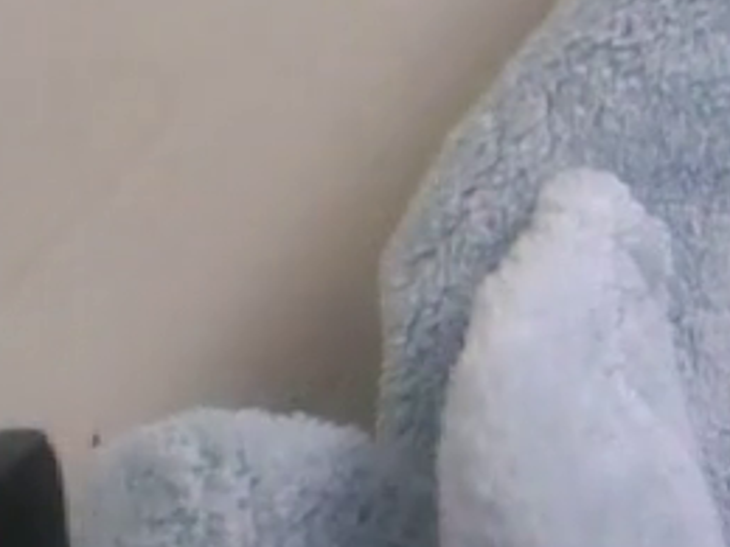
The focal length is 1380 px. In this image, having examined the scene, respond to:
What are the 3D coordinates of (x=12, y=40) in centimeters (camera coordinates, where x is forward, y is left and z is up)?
(19.2, 4.8, 3.2)

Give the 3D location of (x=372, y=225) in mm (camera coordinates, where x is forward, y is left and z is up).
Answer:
(196, -1, 7)

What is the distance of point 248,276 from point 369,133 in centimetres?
2.7

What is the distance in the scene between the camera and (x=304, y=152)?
0.637 ft

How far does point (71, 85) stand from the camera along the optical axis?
7.60 inches

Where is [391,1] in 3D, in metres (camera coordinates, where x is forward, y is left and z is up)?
(0.190, -0.004, 0.038)

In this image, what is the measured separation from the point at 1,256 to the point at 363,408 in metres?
0.055

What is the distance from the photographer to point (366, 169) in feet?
0.637

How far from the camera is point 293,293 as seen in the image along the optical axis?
0.197 m

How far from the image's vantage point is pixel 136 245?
19.6 cm

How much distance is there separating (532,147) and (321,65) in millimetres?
38

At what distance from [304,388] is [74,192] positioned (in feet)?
0.139

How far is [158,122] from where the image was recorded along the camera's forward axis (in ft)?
0.635

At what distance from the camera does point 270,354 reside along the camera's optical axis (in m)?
0.199

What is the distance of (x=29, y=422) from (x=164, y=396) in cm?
1.9

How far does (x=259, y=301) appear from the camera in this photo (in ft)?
0.648

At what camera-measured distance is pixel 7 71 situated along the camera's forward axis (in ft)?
0.633
